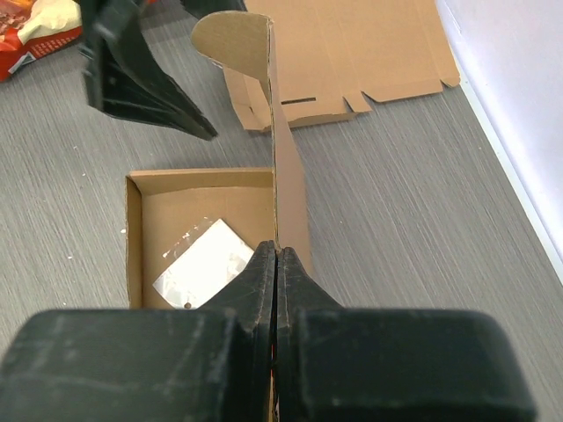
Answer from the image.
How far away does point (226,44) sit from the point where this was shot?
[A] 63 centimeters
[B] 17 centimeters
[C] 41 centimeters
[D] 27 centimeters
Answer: B
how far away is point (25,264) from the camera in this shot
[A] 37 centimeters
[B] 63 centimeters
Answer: A
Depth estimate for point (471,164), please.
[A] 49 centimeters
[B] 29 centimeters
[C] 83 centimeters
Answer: A
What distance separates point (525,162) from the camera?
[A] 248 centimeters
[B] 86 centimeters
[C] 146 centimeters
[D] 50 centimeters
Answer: D
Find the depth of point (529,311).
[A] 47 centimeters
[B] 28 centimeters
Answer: A
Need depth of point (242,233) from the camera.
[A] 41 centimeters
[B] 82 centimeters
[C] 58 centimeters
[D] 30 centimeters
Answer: A
